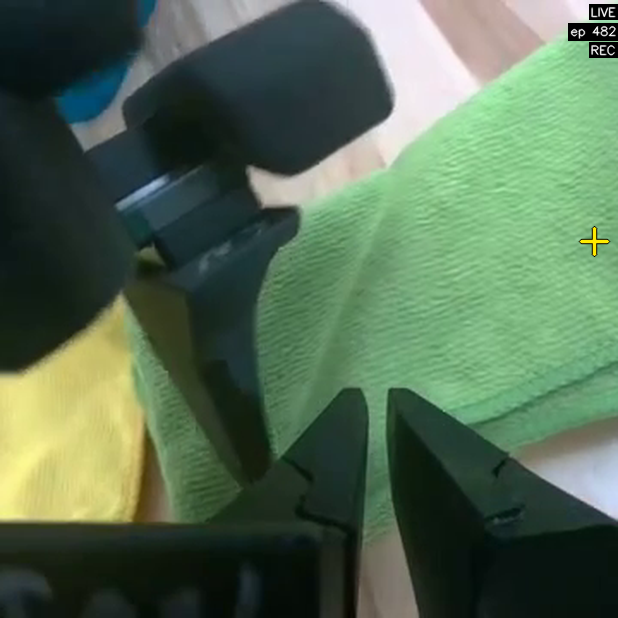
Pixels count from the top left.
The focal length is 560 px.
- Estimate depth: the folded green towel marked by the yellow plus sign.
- approx. 146 millimeters
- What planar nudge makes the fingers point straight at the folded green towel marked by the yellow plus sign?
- 61 millimeters to the right; 22 millimeters up
